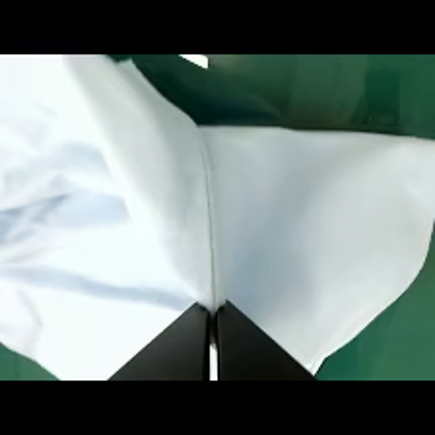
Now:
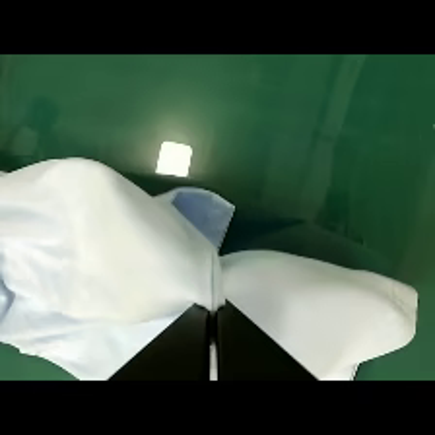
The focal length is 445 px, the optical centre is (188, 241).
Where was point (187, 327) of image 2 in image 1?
on the gripper
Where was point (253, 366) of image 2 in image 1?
on the gripper
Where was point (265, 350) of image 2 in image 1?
on the gripper
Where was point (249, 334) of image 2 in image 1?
on the gripper
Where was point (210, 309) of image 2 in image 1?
on the gripper
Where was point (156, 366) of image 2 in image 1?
on the gripper
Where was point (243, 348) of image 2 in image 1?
on the gripper
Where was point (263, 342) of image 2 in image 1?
on the gripper
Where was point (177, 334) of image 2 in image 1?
on the gripper
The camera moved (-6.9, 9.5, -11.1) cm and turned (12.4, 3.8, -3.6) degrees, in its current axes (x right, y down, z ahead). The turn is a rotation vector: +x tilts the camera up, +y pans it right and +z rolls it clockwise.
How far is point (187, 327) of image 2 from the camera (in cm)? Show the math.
In image 1: it moves with the camera, so can't triangulate
Depth ≈ 13.5 cm
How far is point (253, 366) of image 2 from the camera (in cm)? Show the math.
In image 1: it moves with the camera, so can't triangulate
Depth ≈ 10.9 cm
